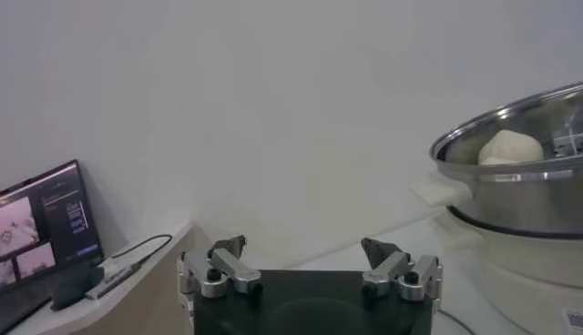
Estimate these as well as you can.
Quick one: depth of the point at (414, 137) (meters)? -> Approx. 0.65m.
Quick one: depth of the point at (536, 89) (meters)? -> Approx. 0.61m.
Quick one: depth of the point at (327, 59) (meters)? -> Approx. 0.64m.
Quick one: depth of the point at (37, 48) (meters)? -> Approx. 0.68m.
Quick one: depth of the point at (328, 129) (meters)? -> Approx. 0.66m.
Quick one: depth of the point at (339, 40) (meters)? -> Approx. 0.63m.
